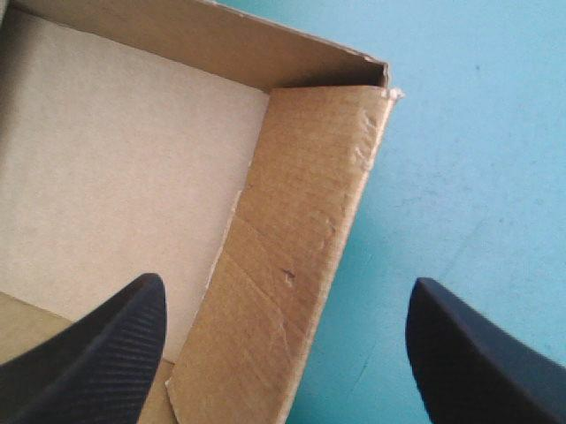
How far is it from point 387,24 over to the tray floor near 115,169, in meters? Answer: Around 0.185 m
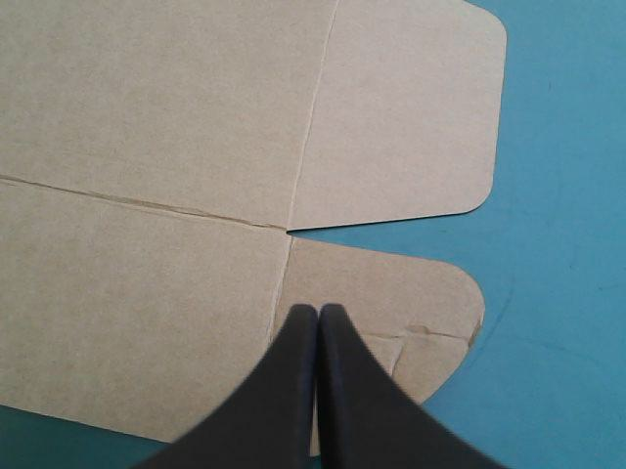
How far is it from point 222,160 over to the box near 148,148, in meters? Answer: Around 0.040 m
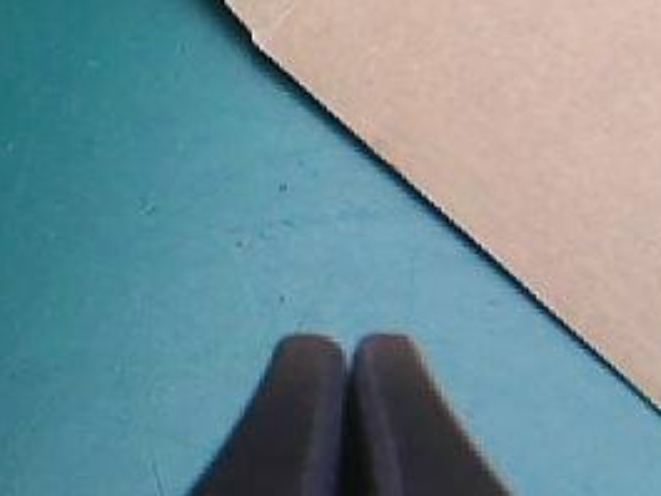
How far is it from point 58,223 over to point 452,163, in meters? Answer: Around 0.084 m
